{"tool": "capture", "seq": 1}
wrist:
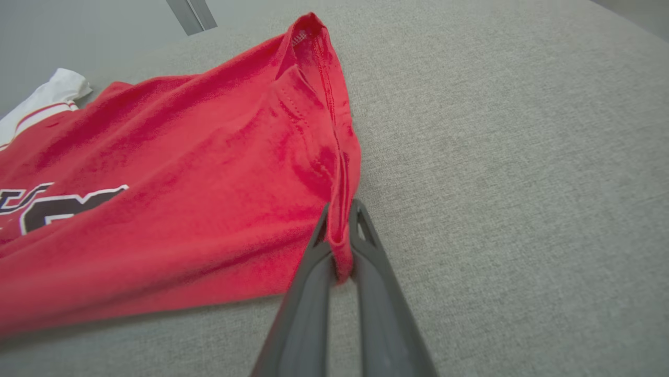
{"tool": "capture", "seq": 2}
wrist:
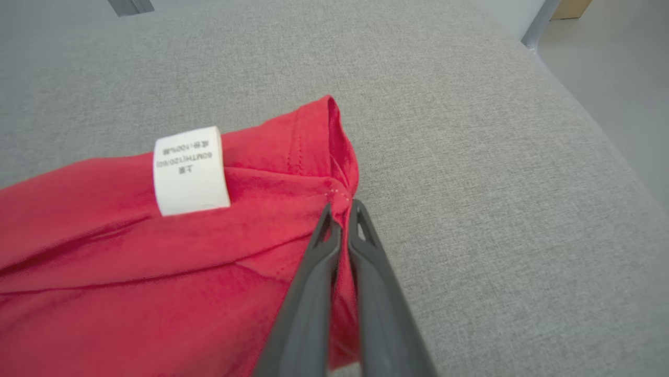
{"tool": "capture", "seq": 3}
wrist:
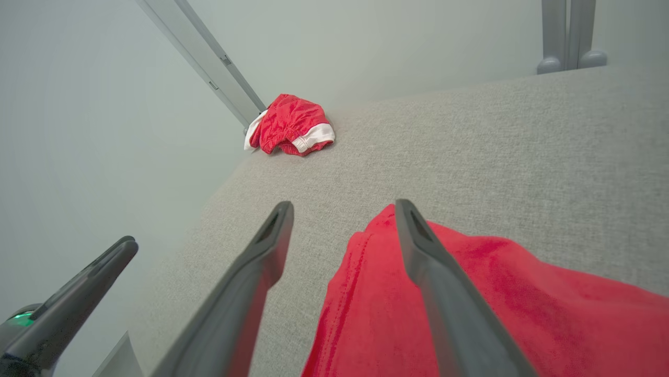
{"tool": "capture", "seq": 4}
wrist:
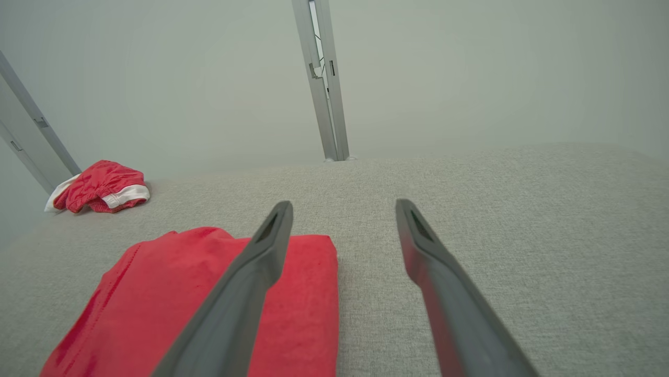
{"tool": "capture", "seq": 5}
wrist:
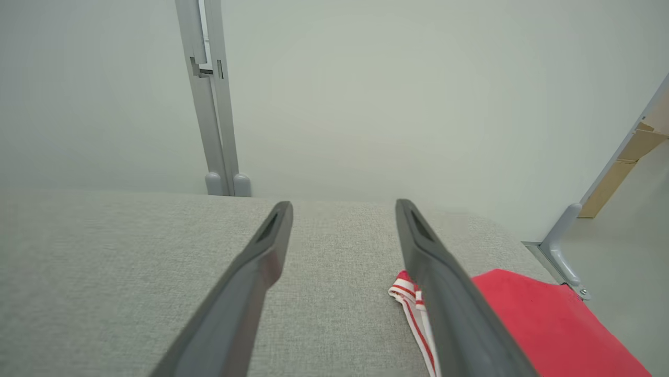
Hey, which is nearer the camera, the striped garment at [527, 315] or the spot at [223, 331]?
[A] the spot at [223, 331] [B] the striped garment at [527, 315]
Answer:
A
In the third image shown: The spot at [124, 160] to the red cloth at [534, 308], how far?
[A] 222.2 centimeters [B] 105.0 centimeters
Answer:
B
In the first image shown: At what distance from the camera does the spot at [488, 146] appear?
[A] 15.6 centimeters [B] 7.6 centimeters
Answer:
A
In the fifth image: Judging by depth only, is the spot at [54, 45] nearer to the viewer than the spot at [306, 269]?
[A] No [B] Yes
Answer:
A
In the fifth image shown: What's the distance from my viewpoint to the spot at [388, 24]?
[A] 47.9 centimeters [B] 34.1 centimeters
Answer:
A
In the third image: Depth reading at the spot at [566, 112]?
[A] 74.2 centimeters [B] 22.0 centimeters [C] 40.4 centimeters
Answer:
B
